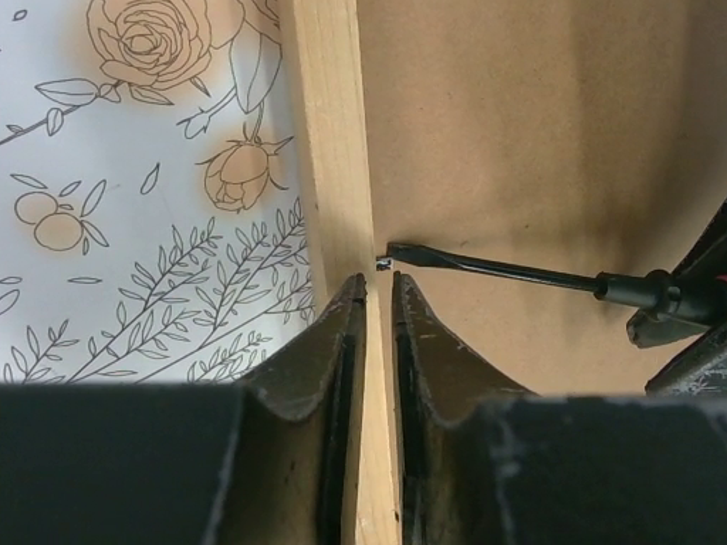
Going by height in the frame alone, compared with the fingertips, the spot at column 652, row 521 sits lower.
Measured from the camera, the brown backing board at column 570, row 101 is 174mm away.
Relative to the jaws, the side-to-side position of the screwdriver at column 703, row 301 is 108mm right.
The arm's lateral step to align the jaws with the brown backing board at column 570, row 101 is 60mm right.
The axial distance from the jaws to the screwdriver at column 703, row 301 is 16mm.
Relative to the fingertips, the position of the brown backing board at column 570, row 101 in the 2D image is higher.
